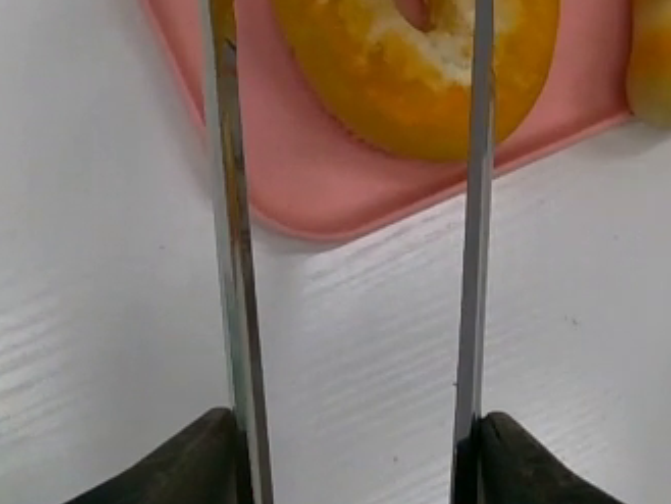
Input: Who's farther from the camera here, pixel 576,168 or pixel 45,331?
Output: pixel 576,168
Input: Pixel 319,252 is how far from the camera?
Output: 252 mm
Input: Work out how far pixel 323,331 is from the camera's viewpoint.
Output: 250 mm
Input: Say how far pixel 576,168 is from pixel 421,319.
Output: 78 mm
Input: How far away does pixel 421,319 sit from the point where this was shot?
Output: 258 mm
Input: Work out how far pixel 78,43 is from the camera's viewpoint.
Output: 242 mm
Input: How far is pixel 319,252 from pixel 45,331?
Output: 83 mm
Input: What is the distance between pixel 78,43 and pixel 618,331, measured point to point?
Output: 197 mm
